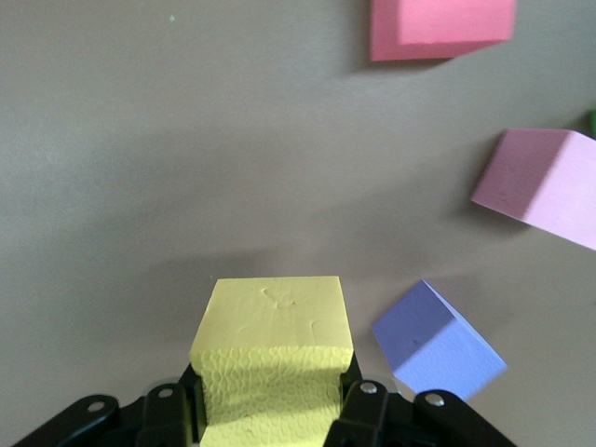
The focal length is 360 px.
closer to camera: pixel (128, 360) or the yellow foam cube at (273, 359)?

the yellow foam cube at (273, 359)

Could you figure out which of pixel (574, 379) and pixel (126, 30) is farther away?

pixel (574, 379)

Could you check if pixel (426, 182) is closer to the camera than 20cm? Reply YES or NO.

NO

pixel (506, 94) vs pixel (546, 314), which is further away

pixel (546, 314)

